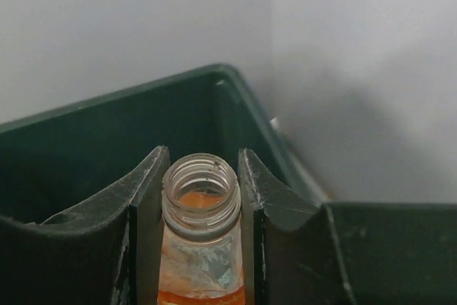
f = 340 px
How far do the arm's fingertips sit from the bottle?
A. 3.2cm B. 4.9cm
B
